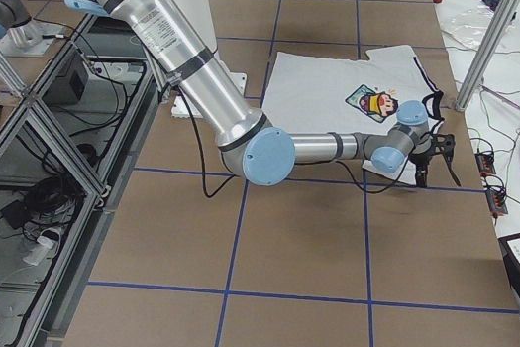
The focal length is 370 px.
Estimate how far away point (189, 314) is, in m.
0.98
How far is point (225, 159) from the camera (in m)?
0.72
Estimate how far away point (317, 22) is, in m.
1.80
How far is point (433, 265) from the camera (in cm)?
106.7
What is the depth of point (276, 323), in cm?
97.1
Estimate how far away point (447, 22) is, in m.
1.97
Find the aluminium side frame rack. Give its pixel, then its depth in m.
(52, 144), 1.729 m
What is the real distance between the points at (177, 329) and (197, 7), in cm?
95.0
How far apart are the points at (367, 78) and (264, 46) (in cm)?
50.8
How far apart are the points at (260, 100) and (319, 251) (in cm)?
69.4
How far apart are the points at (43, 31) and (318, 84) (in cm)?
135.8
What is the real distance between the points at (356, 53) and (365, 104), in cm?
34.6
